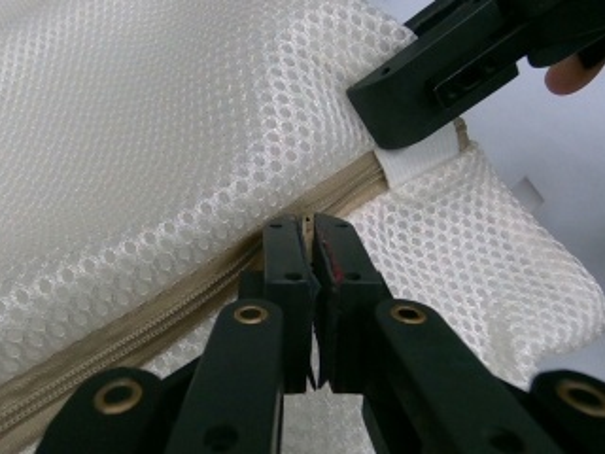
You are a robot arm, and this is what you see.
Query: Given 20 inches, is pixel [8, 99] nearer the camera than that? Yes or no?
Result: yes
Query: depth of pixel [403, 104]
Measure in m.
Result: It's roughly 0.118 metres from the lens.
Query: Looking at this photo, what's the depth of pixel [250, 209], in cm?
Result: About 9.9 centimetres from the camera.
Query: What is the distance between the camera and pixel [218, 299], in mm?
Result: I'd say 100 millimetres.
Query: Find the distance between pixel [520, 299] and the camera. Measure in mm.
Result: Estimated at 134 millimetres.
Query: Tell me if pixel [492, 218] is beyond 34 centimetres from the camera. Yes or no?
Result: no
